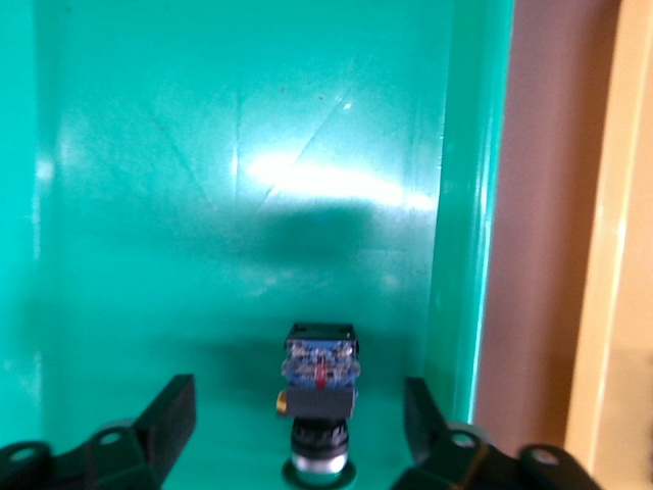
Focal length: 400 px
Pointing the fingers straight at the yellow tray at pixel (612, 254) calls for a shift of 5.7in to the right and 2.1in up.
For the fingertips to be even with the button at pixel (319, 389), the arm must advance 0.9in.
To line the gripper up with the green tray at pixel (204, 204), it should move 2.1in to the left and 3.0in up.
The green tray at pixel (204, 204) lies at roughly 8.2in from the camera.
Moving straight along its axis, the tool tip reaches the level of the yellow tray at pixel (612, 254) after 1.0in.
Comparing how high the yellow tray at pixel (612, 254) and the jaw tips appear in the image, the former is higher.
